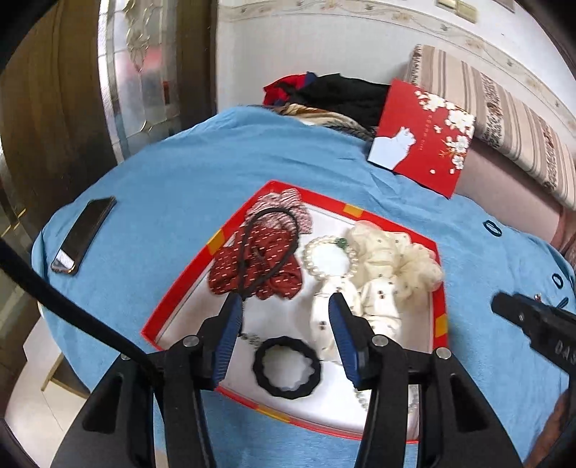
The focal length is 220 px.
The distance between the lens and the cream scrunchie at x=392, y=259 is 22.5 centimetres.
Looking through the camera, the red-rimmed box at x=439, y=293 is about 21.3 centimetres away.
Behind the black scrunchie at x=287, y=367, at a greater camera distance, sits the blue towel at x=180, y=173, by 20.9 centimetres.
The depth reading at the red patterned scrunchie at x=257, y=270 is 19.8 centimetres.
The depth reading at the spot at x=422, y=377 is 6.1 centimetres.
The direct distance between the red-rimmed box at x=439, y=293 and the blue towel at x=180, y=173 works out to 45.6 centimetres.
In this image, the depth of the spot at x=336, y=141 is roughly 52.5 centimetres.
